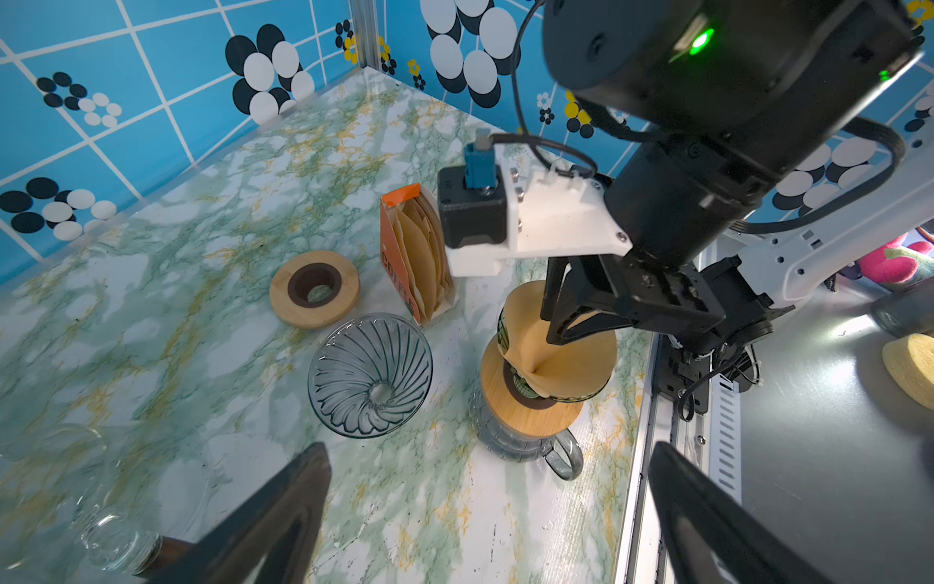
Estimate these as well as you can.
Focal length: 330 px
Sideways adjustment for the filter carton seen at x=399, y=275? In metres, please. Round it. Tell me briefly.
=> Should be 0.10 m left.
tcp to the filter carton along the approach axis, how far
In metres, please. Round it. Tell me briefly.
=> Something like 0.30 m.
